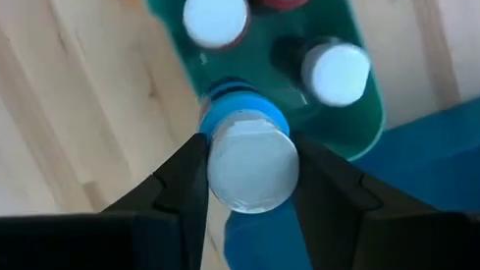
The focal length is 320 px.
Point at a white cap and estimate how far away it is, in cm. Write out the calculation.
Location: (217, 8)
Endpoints: (184, 14), (247, 14)
Size in the image = 247 - 184 = 63 px
Actual size ~ 2.7 cm
Depth = focal length * actual size / size in the image = 320 * 2.7 / 63 = 13.7 cm
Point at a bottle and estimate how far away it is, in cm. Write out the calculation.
Location: (253, 156)
Endpoints: (210, 151), (288, 138)
Size in the image = sqrt((288 - 210)**2 + (151 - 138)**2) = 79 px
Actual size ~ 2.3 cm
Depth = focal length * actual size / size in the image = 320 * 2.3 / 79 = 9.3 cm
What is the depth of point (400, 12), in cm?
23.4
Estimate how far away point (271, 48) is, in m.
0.237
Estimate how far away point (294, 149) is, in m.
0.091
